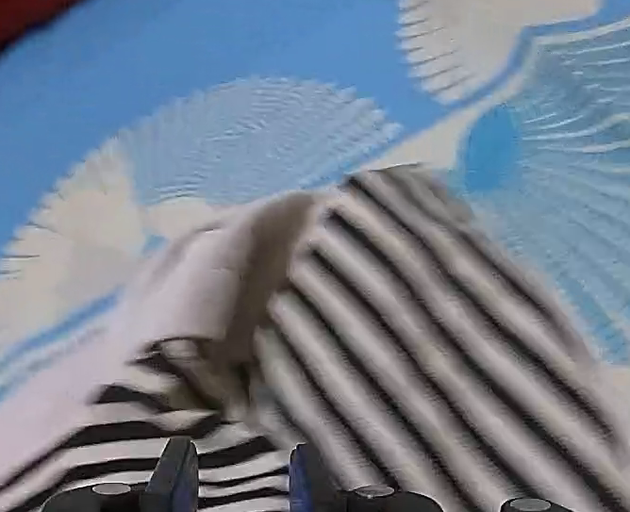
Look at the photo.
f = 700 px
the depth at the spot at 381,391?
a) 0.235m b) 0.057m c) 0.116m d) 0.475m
a) 0.235m
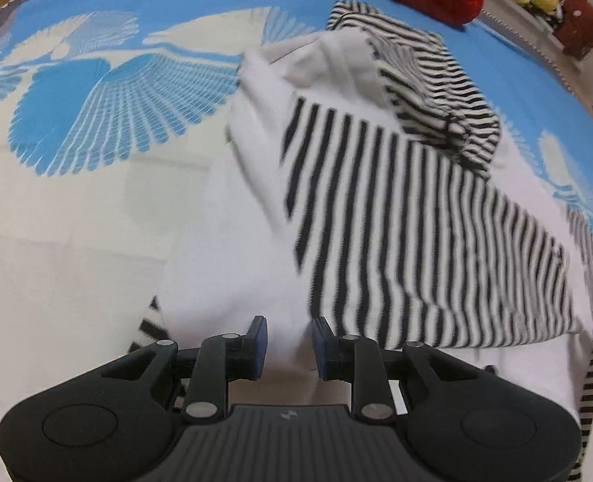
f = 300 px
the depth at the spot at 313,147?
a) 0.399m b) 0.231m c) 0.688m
b) 0.231m
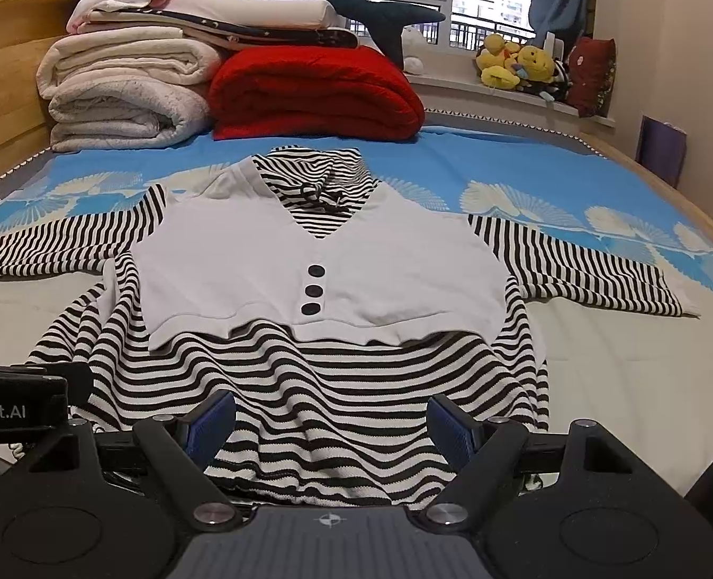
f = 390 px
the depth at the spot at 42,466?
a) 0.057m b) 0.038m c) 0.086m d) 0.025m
a) 0.057m
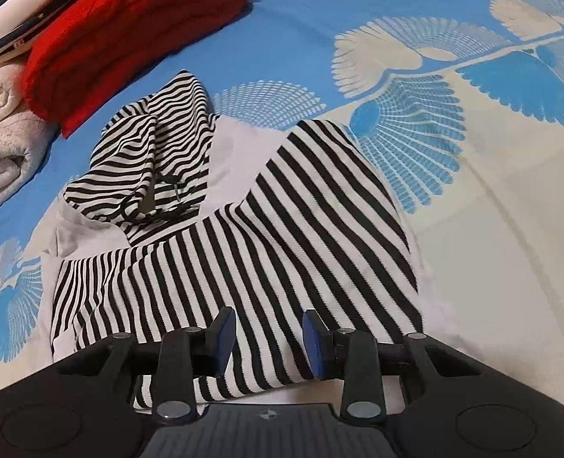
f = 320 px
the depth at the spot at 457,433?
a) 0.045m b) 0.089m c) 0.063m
a) 0.045m
